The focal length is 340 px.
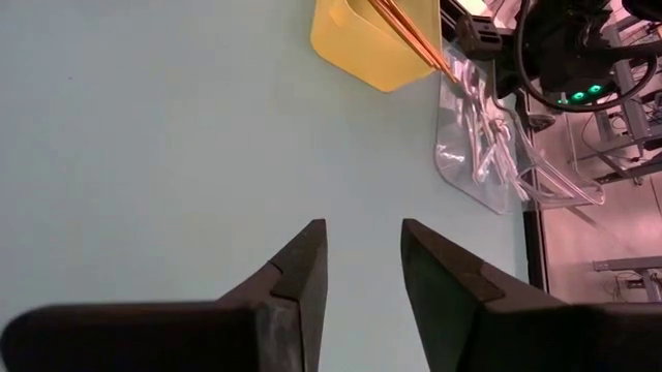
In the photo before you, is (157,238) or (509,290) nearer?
(509,290)

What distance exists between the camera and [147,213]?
0.21m

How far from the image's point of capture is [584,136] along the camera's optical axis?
3.06 meters

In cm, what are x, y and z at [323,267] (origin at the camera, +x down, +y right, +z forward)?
(2.1, -0.2, 8.8)

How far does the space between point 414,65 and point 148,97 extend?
0.777 feet

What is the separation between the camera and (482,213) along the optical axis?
0.42 metres

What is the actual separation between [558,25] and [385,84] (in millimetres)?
185

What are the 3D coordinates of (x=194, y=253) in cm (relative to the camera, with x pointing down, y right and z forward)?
(4.5, -8.8, 21.8)

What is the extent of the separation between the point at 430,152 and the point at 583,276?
275.5 cm

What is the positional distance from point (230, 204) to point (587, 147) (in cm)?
363.5

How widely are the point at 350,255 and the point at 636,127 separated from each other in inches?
131.69

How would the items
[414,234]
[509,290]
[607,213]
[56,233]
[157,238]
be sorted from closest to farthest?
[509,290]
[414,234]
[56,233]
[157,238]
[607,213]

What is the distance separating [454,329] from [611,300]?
339.7 cm

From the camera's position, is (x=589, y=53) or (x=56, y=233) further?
(x=589, y=53)

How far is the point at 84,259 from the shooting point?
0.18m

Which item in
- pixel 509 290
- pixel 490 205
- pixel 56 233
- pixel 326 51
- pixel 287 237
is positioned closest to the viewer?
pixel 509 290

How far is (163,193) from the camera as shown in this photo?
0.22 metres

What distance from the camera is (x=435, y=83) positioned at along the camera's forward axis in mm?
446

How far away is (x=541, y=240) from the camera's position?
0.45m

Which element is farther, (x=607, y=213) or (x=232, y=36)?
(x=607, y=213)

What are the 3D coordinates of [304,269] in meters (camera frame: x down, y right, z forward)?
(0.018, -0.006, 0.072)

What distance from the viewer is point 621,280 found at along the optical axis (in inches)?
107.06

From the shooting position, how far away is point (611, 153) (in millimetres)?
2880
